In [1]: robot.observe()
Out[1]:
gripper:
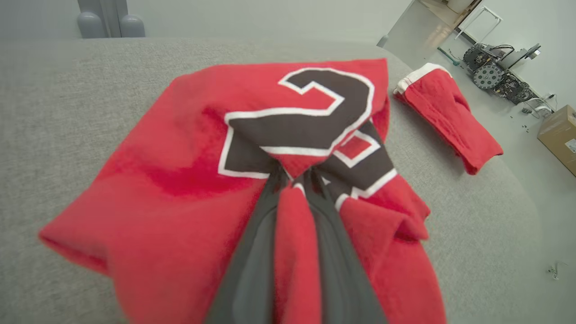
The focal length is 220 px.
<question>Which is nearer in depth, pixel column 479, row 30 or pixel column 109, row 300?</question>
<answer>Pixel column 109, row 300</answer>
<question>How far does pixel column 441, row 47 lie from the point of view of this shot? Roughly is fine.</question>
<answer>7 ft</answer>
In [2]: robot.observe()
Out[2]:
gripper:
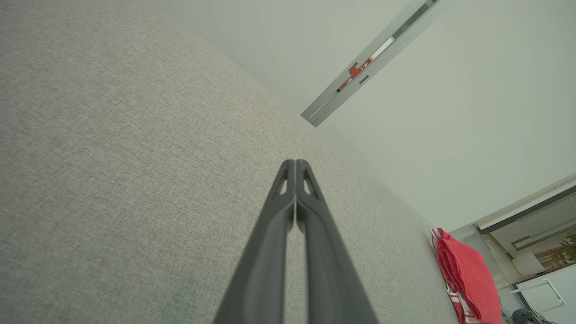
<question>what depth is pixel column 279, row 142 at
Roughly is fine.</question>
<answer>1 ft</answer>
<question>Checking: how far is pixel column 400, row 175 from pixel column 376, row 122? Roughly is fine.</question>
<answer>1 ft</answer>
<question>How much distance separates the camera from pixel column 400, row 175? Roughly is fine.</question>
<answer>3 ft</answer>
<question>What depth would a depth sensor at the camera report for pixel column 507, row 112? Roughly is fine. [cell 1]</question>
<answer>6 ft</answer>
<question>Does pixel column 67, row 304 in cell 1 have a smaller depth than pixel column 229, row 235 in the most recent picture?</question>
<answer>Yes</answer>
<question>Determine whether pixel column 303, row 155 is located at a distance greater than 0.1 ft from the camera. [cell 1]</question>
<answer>Yes</answer>
